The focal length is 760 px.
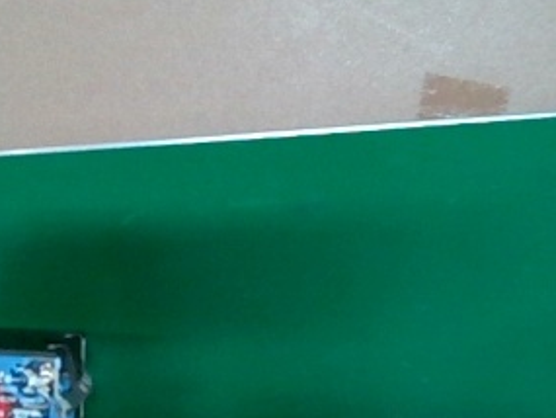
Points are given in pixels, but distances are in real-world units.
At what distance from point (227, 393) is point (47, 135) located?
120 mm

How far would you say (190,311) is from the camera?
204 mm

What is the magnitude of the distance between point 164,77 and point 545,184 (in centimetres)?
13.3

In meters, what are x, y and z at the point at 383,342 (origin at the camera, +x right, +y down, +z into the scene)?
(0.028, 0.036, 0.205)

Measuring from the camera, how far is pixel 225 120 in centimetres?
26.7

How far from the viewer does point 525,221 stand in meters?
0.20

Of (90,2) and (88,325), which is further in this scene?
(90,2)

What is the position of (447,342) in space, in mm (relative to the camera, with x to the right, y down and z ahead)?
(45, 36, 205)

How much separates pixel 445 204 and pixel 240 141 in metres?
0.06

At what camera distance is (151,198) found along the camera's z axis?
20.0cm

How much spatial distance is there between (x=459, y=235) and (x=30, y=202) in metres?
0.12

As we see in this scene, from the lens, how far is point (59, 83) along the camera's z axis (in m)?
0.27

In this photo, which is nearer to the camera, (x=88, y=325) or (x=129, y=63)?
(x=88, y=325)

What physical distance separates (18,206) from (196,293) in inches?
2.12

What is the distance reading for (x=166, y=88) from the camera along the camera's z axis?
0.872ft

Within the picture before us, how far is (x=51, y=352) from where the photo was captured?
180 mm

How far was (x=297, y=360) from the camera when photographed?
0.20m

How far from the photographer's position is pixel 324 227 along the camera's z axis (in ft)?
0.66

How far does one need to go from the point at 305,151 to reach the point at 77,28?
11.3 cm

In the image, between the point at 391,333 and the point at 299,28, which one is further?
the point at 299,28

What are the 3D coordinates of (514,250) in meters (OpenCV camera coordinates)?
(0.061, 0.011, 0.202)
